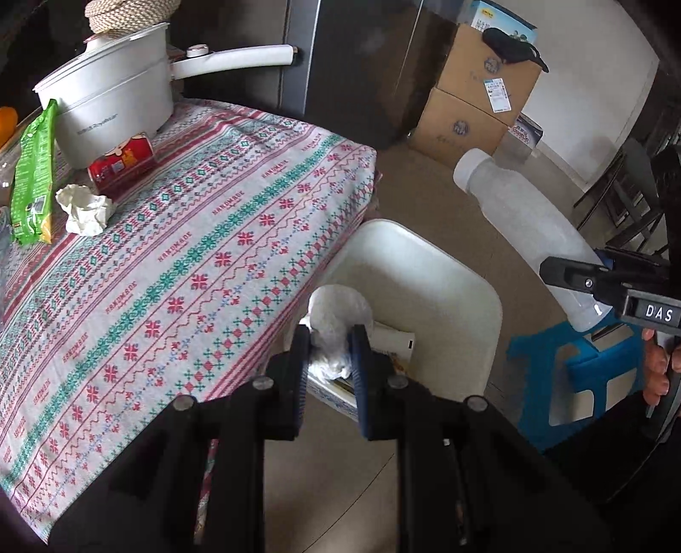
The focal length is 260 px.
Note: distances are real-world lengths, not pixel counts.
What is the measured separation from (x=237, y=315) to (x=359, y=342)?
0.374 ft

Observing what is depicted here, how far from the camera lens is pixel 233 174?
0.876ft

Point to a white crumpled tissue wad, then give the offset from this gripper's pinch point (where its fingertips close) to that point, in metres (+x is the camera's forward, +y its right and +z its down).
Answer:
(339, 315), offset (-0.012, 0.005, -0.013)

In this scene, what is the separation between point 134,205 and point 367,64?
54.2cm

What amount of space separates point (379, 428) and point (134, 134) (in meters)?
0.414

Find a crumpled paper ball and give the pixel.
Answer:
[85,209]

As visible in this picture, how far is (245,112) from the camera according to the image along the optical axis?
362 mm

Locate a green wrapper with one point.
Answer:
(34, 170)

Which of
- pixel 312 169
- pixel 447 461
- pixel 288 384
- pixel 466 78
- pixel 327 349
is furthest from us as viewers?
pixel 466 78

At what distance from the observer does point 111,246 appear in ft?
0.646

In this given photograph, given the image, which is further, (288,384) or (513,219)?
(513,219)

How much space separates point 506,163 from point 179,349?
5.372 ft

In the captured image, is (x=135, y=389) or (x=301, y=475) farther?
(x=301, y=475)

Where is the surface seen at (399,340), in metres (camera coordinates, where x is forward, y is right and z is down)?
(0.421, 0.118, 0.123)

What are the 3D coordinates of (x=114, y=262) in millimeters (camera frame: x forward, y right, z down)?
(189, -206, -5)

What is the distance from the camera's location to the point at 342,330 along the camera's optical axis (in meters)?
0.117

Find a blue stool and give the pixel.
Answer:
(566, 366)

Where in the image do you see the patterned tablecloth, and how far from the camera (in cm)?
(192, 277), 19.6 cm

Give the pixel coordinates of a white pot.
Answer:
(111, 106)

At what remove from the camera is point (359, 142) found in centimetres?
69.3

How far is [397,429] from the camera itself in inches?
2.66

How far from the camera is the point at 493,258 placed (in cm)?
71.1

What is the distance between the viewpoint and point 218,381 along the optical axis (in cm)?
15.8
